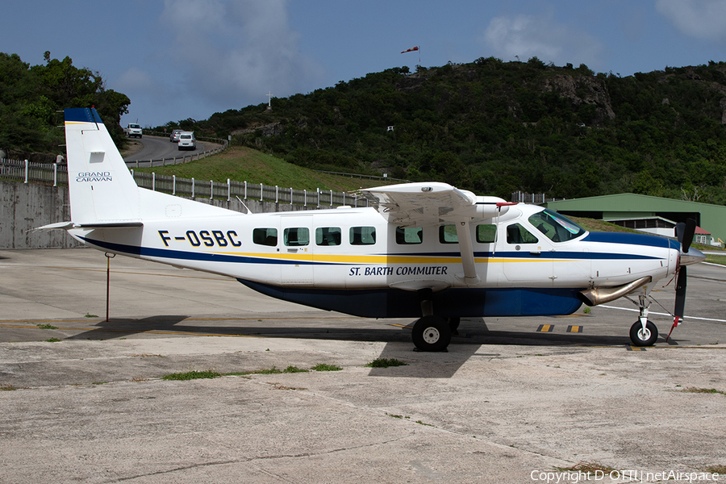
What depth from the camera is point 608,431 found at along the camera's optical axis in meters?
5.91

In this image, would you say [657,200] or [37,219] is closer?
[37,219]

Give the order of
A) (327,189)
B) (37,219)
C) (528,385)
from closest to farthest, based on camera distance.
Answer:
1. (528,385)
2. (37,219)
3. (327,189)

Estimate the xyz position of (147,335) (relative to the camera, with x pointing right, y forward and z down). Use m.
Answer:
(-4.29, 11.75, 1.87)

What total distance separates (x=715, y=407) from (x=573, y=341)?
522cm

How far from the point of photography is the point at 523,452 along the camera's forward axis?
5.30 m

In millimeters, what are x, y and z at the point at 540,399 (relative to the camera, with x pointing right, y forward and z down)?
(2168, 7238, 1931)

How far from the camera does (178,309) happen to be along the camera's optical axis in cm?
1571

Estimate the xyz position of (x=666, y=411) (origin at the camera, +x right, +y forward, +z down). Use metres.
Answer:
(3.44, 6.69, 1.92)

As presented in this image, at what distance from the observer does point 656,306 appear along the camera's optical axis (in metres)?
18.2

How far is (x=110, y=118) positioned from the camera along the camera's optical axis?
6656 cm

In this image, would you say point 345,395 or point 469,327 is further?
point 469,327

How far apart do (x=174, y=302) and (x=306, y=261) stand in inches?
263

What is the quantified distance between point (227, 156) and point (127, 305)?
44178mm

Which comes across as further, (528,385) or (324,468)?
(528,385)

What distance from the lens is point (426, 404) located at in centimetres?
702

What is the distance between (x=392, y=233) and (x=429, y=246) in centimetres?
77

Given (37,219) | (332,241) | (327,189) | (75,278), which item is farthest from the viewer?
(327,189)

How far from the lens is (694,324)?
47.8 ft

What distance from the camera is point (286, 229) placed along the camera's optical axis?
12000 millimetres

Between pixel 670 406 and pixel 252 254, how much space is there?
313 inches

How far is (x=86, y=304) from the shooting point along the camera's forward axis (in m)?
15.4

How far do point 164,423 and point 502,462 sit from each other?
339 centimetres
